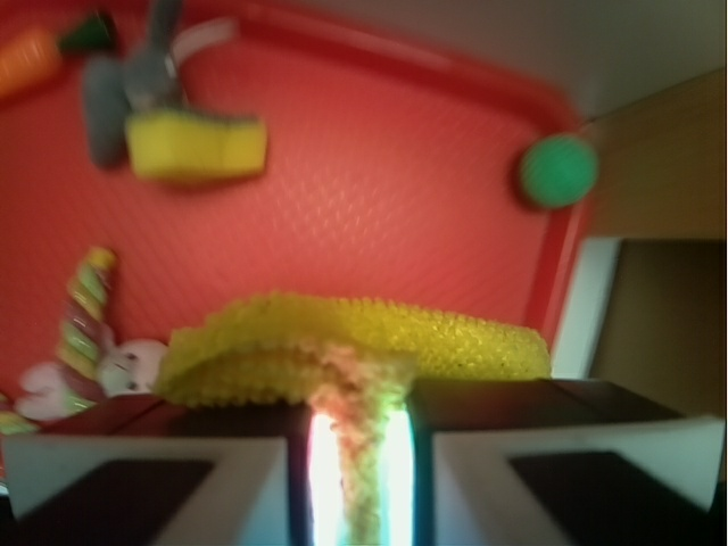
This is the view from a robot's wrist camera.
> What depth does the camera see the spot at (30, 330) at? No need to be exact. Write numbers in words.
twenty-one centimetres
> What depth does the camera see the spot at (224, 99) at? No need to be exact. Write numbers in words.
twenty-one centimetres
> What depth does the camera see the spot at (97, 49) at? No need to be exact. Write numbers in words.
nineteen centimetres
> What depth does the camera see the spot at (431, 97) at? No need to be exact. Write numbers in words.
twenty-two centimetres
